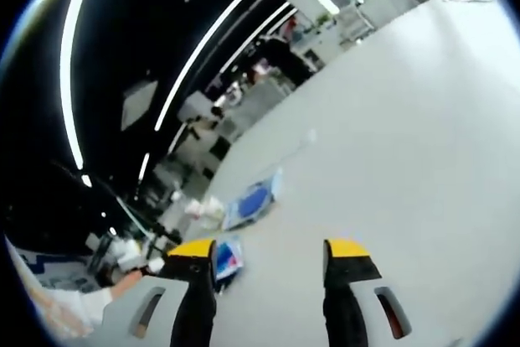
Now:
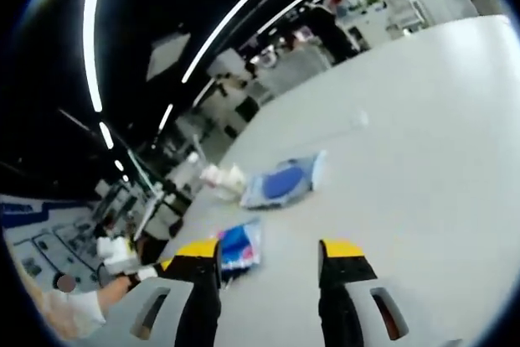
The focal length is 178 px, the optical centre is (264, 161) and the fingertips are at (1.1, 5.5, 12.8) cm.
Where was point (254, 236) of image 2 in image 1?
[235, 247]
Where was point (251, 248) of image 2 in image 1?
[234, 258]
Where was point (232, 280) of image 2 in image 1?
[224, 287]
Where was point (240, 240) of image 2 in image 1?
[225, 253]
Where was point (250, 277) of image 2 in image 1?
[238, 283]
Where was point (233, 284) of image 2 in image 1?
[225, 291]
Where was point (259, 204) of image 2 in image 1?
[236, 223]
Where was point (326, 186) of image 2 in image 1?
[286, 198]
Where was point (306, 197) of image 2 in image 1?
[270, 209]
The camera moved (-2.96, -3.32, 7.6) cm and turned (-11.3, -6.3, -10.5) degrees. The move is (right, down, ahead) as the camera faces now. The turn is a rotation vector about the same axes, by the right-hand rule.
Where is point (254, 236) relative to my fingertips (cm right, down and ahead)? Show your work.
In image 1: (235, 247)
Lens distortion: too large to triangulate
Depth ≈ 31.6 cm
Right of the camera ≈ -2.0 cm
Down from the camera ≈ 14.3 cm
Offset = (right, down, depth) - fingertips = (-2.0, 14.3, 31.6) - (1.1, 5.5, 12.8) = (-3.1, 8.8, 18.8) cm
Between the fingers? no
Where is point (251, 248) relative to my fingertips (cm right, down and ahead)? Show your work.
In image 1: (234, 258)
Lens distortion: too large to triangulate
Depth ≈ 28.4 cm
Right of the camera ≈ -2.3 cm
Down from the camera ≈ 15.2 cm
Offset = (right, down, depth) - fingertips = (-2.3, 15.2, 28.4) - (1.1, 5.5, 12.8) = (-3.4, 9.7, 15.6) cm
Between the fingers? no
